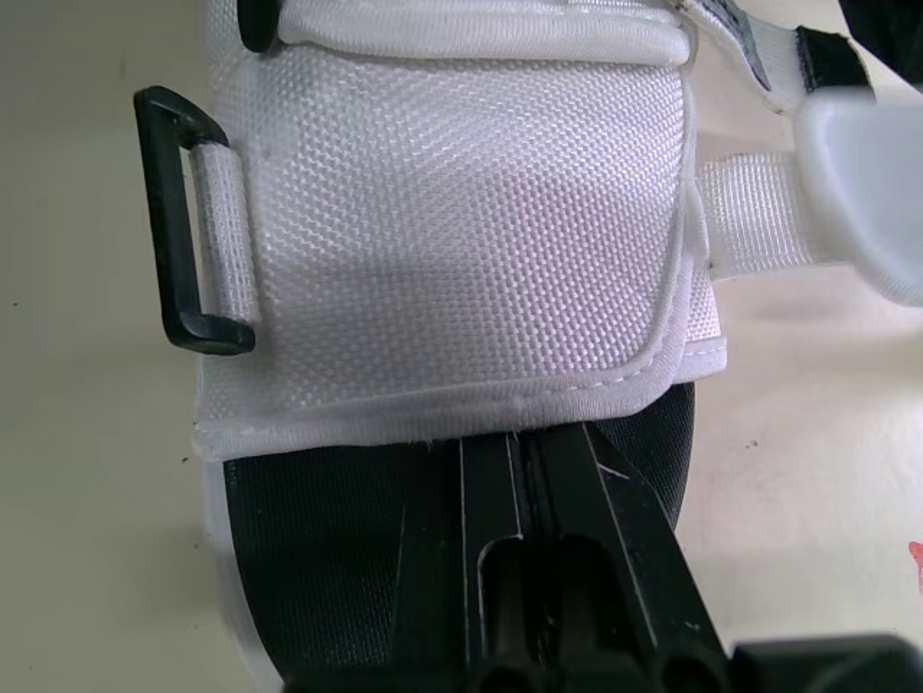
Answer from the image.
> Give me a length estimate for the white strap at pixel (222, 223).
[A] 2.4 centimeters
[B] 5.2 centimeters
[A] 2.4 centimeters
